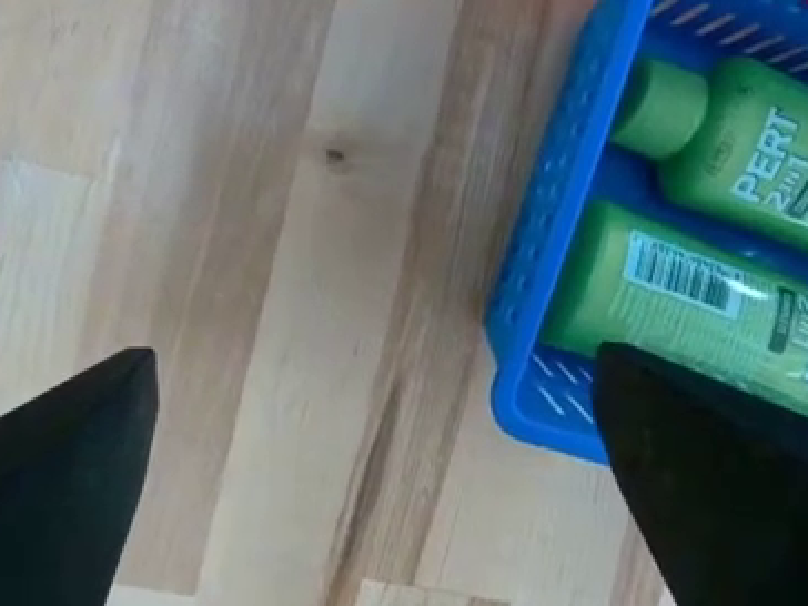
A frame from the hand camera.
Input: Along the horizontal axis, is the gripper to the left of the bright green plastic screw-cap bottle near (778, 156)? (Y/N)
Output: Y
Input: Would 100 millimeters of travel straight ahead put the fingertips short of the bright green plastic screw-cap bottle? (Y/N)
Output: N
